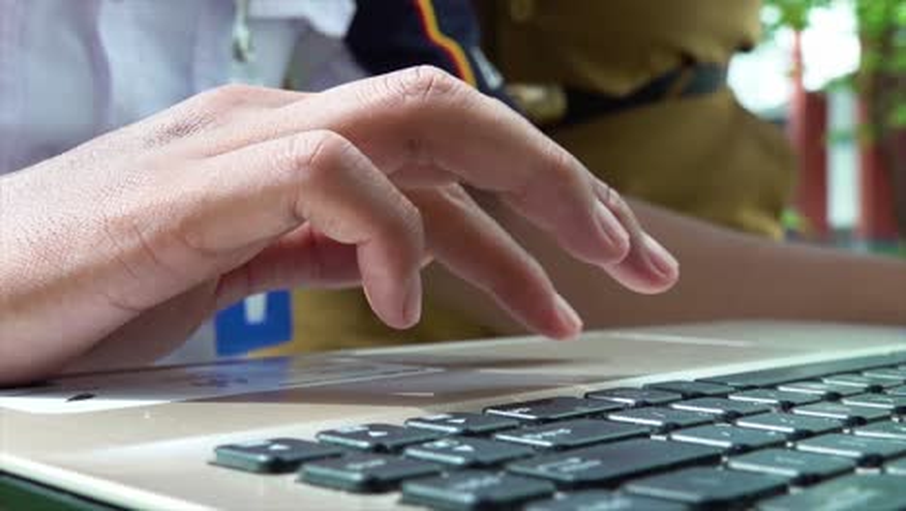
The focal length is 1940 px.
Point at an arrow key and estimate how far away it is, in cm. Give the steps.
Pixel: (467, 451)
Edge pixels: (405, 451), (533, 451)
Size in the image = 533 - 405 = 128 px
Physical size ≈ 1.6 cm
Depth = focal length · physical size / size in the image = 1940 · 1.6 / 128 = 24.2 cm
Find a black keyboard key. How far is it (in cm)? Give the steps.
Pixel: (614, 461)
Edge pixels: (508, 469), (719, 451)
Size in the image = √((719 - 508)² + (469 - 451)²) = 212 px
Physical size ≈ 2.6 cm
Depth = focal length · physical size / size in the image = 1940 · 2.6 / 212 = 23.8 cm
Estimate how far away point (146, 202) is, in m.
0.304
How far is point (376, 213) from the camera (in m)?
0.296
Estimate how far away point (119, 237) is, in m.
0.305
